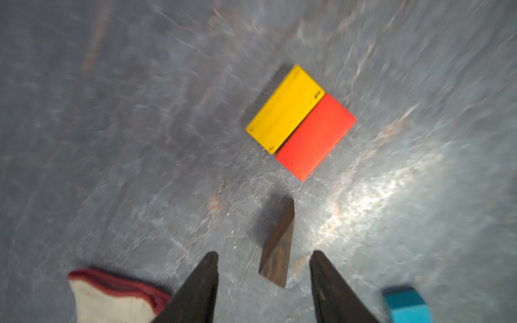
TCP correction for the red block located at (x=329, y=121): 2 inches to the right, 2 inches up
TCP lateral offset to the yellow block located at (x=297, y=95): 1 inch to the right
the yellow block located at (x=297, y=95) observed depth: 5 inches
the red block located at (x=329, y=121) forward separation from the gripper tips along the approach axis: 3 inches
Tool tip up/down in camera frame to the yellow block located at (x=297, y=95): up
